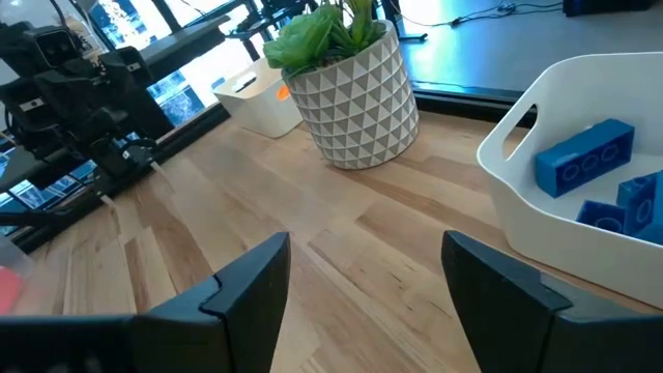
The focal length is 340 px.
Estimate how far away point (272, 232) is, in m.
0.37
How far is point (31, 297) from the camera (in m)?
0.47
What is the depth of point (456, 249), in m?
0.09
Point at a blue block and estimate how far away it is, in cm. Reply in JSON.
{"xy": [595, 151], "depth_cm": 24.1}
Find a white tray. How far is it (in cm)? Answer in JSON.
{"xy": [599, 87], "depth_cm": 24.8}
